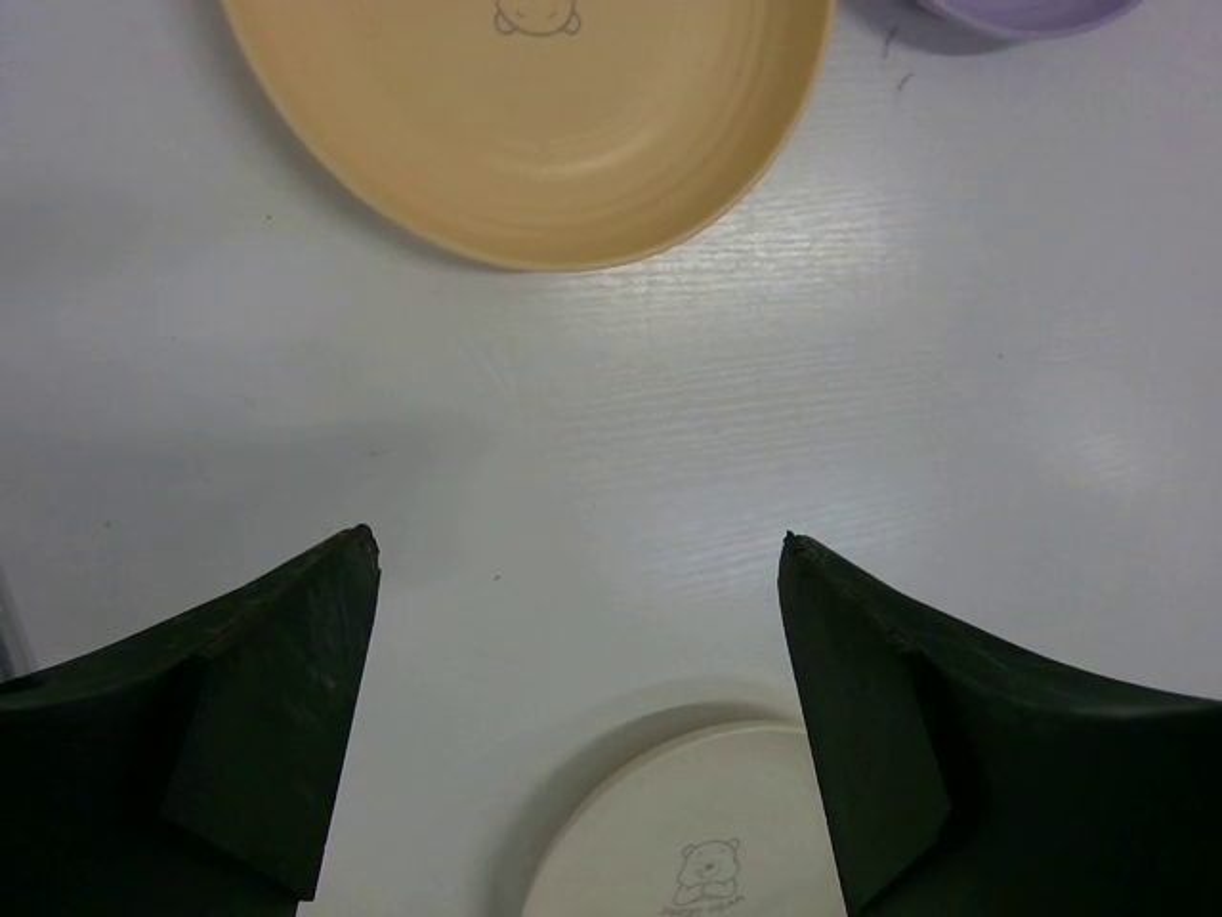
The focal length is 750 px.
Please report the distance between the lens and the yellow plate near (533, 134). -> 26.0 cm
